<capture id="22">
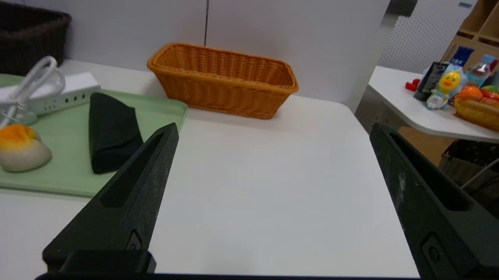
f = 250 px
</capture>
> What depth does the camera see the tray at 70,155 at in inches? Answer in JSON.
{"value_in": 13.9}
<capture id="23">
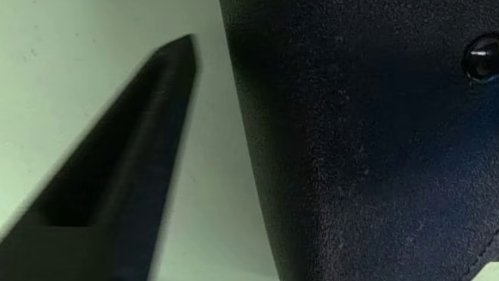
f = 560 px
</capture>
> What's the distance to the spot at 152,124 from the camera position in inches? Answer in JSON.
{"value_in": 3.7}
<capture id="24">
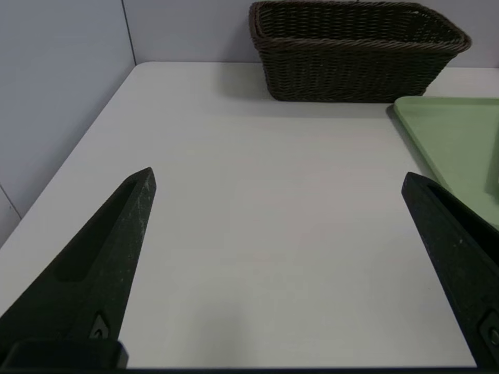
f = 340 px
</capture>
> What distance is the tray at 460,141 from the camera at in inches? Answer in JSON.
{"value_in": 16.8}
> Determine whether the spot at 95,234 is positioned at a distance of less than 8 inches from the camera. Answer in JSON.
{"value": true}
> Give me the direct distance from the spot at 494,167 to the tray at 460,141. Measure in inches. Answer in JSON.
{"value_in": 2.3}
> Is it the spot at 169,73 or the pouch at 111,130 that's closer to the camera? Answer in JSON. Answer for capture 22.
{"value": "pouch at 111,130"}
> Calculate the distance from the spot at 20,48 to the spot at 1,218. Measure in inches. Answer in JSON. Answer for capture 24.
{"value_in": 6.6}
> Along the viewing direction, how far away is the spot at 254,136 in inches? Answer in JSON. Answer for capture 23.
{"value_in": 5.0}
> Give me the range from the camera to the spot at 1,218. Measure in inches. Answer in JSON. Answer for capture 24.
{"value_in": 12.2}
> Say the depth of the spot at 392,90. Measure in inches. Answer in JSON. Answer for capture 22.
{"value_in": 35.7}
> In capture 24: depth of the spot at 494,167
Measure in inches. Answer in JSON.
{"value_in": 15.1}
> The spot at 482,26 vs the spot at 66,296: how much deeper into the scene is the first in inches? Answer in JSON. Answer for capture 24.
{"value_in": 20.2}
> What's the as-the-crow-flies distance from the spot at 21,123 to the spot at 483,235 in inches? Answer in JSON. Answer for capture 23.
{"value_in": 4.9}
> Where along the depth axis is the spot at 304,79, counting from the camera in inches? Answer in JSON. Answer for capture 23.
{"value_in": 4.1}
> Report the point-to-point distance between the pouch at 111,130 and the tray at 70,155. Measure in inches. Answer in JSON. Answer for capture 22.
{"value_in": 2.6}
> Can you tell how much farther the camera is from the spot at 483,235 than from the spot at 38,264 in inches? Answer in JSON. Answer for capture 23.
{"value_in": 2.0}
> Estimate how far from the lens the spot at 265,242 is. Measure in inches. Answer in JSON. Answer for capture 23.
{"value_in": 6.9}
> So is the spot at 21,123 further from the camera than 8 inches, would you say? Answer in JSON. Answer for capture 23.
{"value": false}
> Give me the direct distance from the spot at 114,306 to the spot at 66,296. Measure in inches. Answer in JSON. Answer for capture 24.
{"value_in": 0.7}
